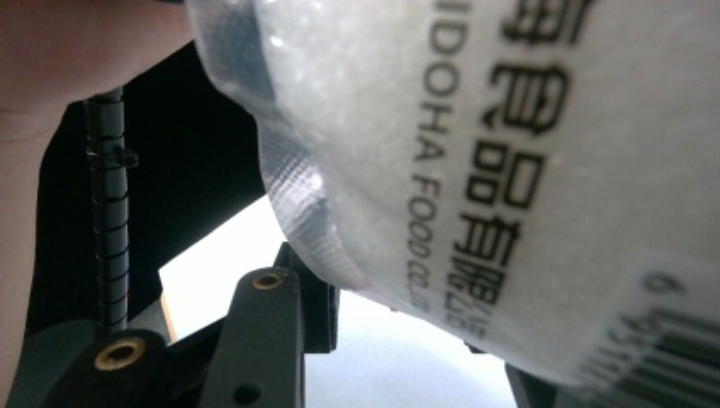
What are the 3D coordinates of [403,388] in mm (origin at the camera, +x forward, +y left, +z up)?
(219, -26, -110)

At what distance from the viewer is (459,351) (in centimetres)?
22.3

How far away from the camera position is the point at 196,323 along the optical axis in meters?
0.312

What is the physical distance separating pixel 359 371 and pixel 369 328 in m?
0.029

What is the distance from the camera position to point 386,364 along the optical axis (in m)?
0.233

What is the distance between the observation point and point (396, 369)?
228mm

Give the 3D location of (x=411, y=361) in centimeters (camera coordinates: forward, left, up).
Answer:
(22.8, -3.3, -9.8)

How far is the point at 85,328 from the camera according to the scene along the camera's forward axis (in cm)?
24.5

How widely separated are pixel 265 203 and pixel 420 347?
0.765 ft

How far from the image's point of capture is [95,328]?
246mm

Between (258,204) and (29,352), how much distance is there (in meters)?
0.214

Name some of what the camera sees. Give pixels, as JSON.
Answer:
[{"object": "bulging bag", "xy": [510, 153]}]

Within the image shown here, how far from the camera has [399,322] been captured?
0.250 meters

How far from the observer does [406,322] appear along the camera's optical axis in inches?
9.77

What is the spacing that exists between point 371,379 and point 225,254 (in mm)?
200
